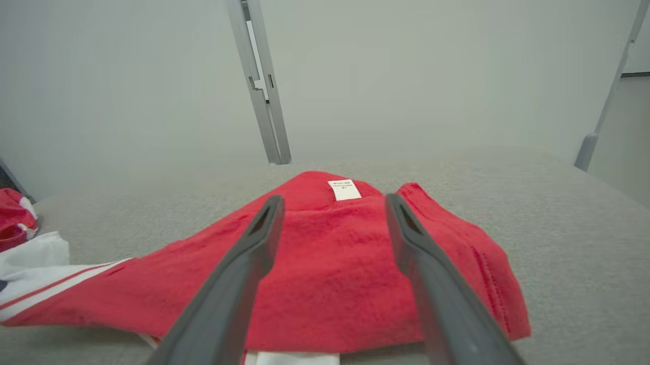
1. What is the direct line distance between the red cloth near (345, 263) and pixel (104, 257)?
30.6 cm
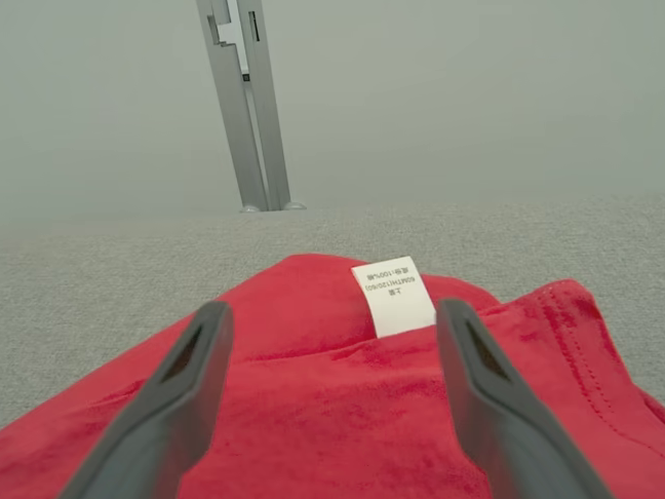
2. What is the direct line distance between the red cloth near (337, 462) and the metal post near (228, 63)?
63.0 cm
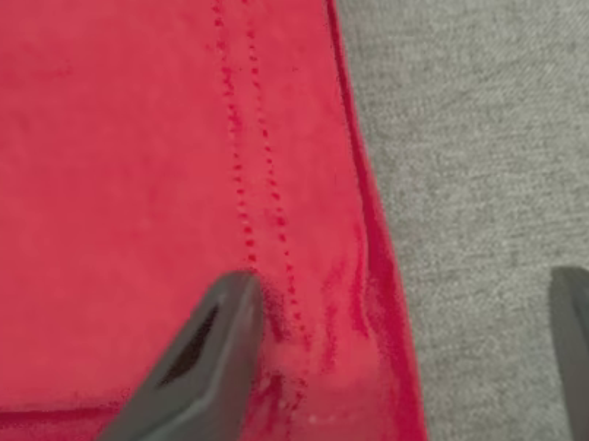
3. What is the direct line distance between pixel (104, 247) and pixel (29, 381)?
2.3 cm
